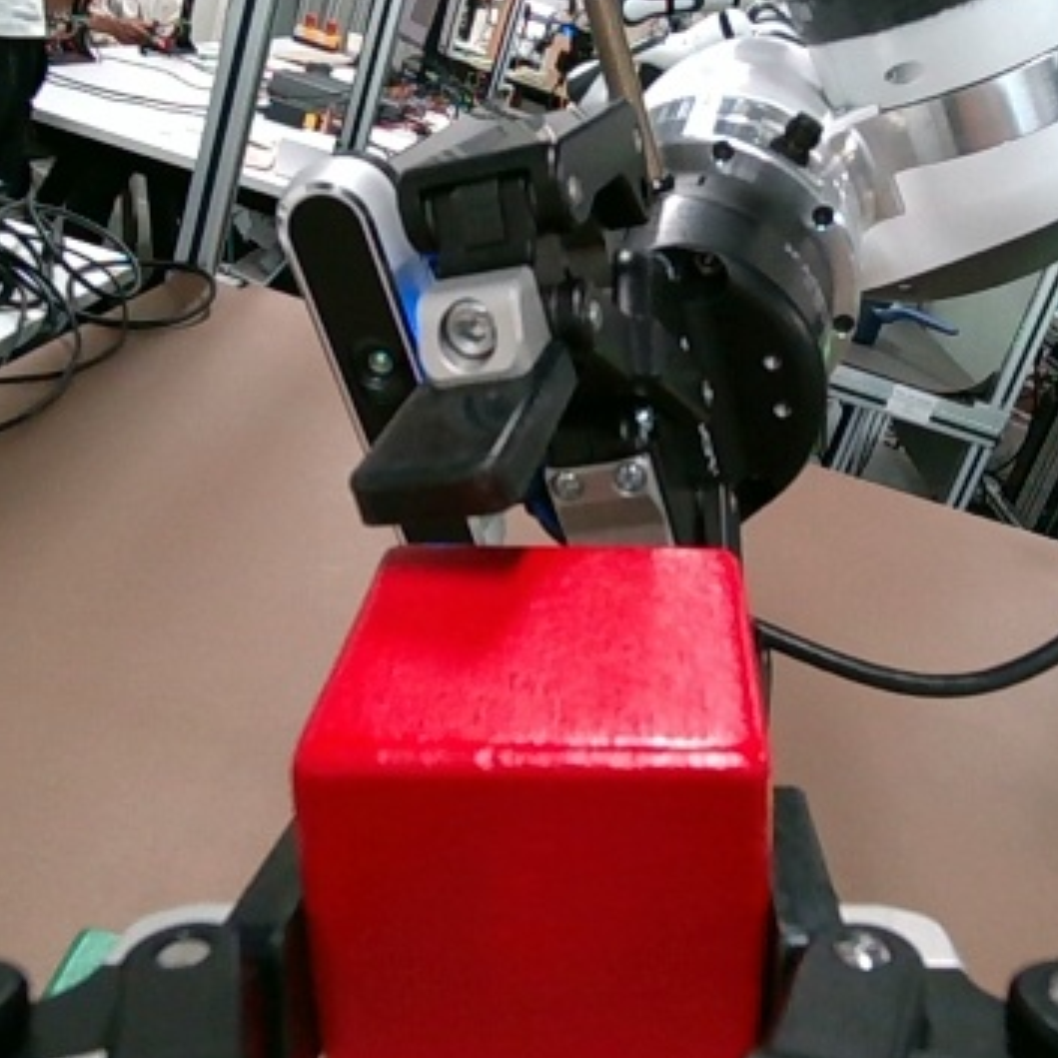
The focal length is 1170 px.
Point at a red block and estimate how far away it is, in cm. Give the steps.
Position in the image: (534, 768)
Opposite edges: (301, 828), (768, 828)
Size in pixels = 768 - 301 = 467 px
Real size ≈ 4.6 cm
Depth = focal length × real size / size in pixels = 1170 × 4.6 / 467 = 11.5 cm
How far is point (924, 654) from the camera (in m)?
1.001
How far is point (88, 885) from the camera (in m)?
0.491
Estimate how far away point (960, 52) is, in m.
0.320
